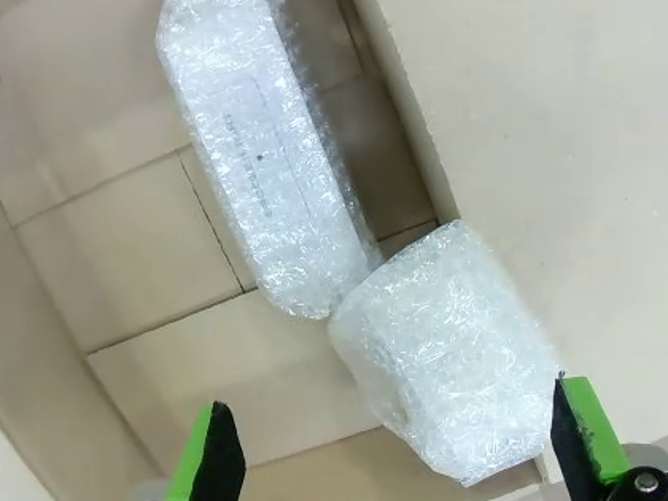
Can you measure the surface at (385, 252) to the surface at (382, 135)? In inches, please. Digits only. 2.7
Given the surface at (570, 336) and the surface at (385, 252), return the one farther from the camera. surface at (385, 252)
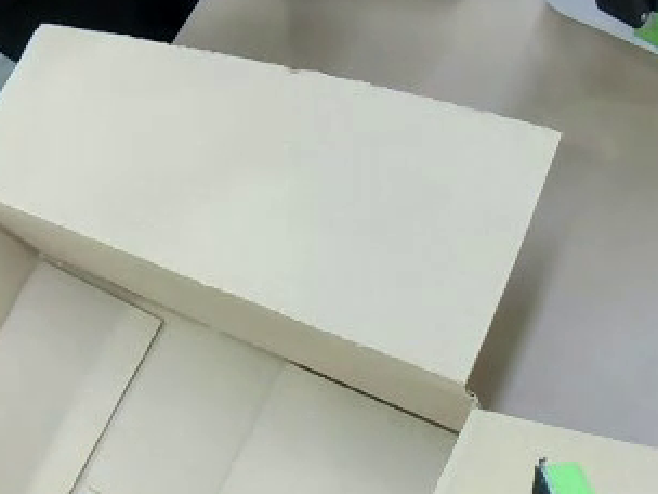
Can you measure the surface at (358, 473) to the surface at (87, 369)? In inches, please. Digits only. 7.7
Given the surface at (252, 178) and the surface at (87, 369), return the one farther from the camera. surface at (87, 369)
